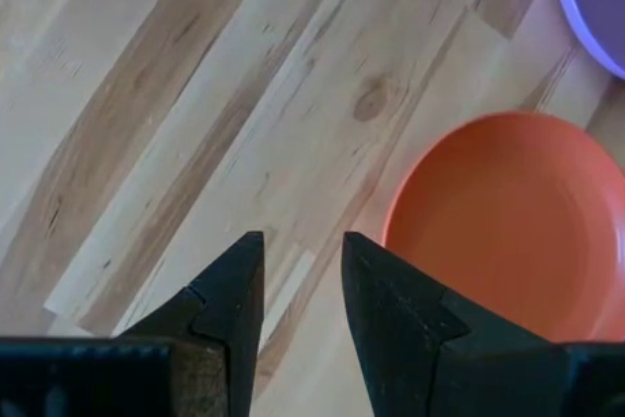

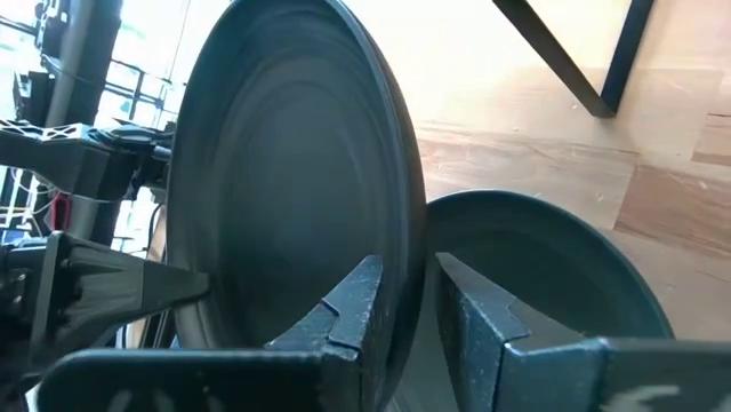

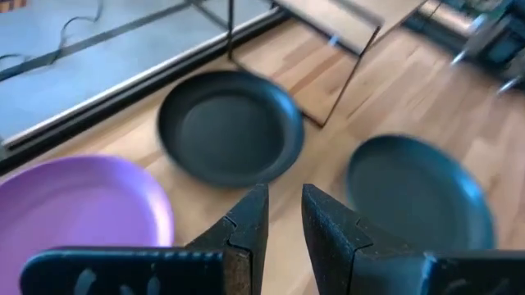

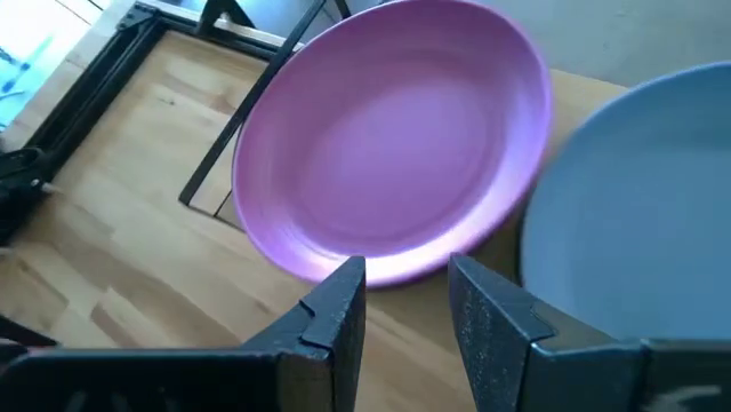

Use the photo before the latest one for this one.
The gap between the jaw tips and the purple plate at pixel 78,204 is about 28.7 cm.
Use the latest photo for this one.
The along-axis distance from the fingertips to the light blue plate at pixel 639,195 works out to 8.4 cm.
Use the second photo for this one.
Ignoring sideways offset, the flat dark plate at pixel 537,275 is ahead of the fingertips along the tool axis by 9.6 cm.
